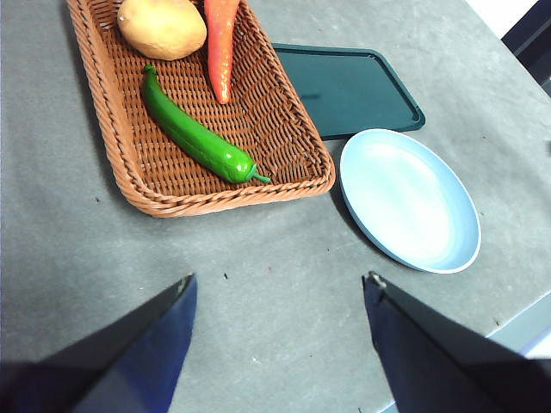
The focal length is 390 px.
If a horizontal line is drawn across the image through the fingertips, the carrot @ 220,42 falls above it.
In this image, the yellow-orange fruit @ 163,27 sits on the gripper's left.
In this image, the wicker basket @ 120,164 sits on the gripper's left.
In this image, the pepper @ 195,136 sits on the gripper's left.
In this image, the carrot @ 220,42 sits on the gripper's left.
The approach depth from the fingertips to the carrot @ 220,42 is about 334 millimetres.
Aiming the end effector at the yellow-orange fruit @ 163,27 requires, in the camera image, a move up.
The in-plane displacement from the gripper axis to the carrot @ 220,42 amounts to 65 millimetres left and 90 millimetres up.
